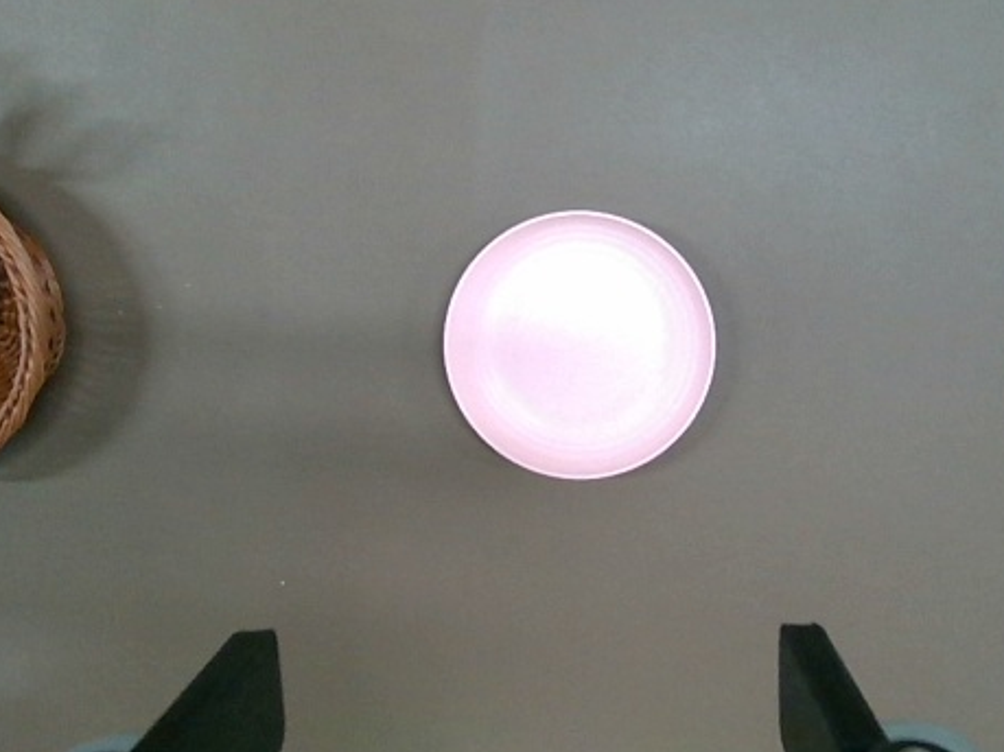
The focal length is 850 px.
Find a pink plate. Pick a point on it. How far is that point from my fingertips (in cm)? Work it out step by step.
Where the fingertips would meet: pixel (531, 643), depth ≈ 16.4 cm
Pink plate: pixel (578, 320), depth ≈ 62.7 cm
Forward = object depth - fingertip depth = 62.7 - 16.4 = 46.3 cm
Right of the fingertips ≈ 0.4 cm
Down from the fingertips ≈ -7.1 cm
Distance = √(forward² + right² + down²) = √(46.3² + 0.4² + (-7.1)²) = 46.8 cm
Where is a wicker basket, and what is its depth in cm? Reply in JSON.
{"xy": [29, 331], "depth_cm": 57.8}
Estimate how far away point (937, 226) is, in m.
0.614
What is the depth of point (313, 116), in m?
0.620
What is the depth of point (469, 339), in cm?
62.3
